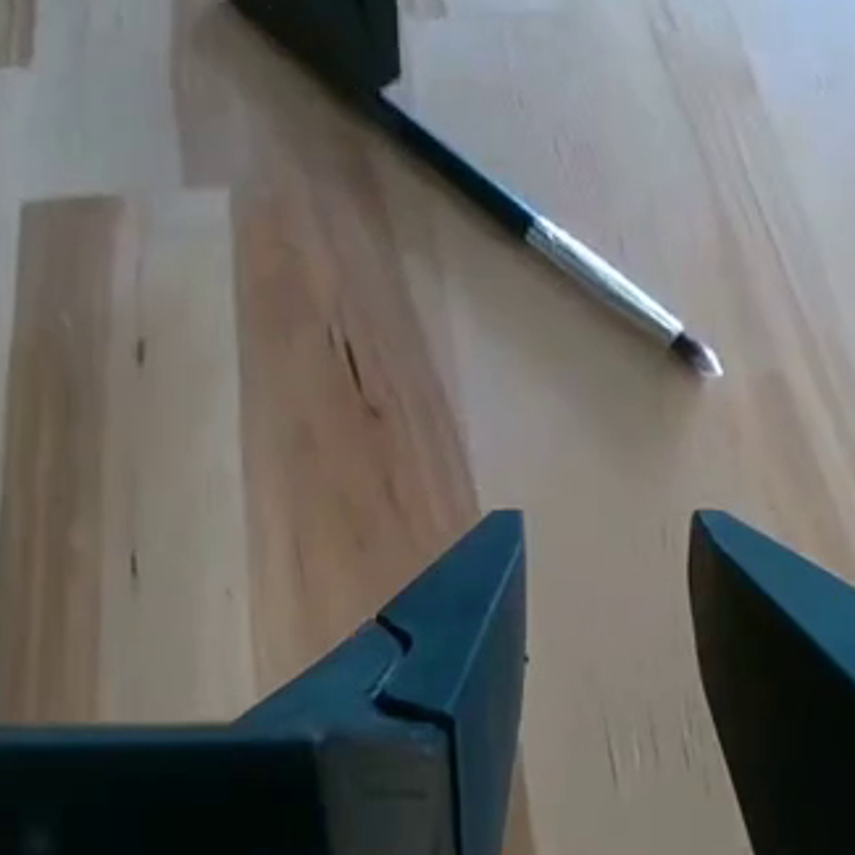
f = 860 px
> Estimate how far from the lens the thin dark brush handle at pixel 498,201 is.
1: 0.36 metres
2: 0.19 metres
2
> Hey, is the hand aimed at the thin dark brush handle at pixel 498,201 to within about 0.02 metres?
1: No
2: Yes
1
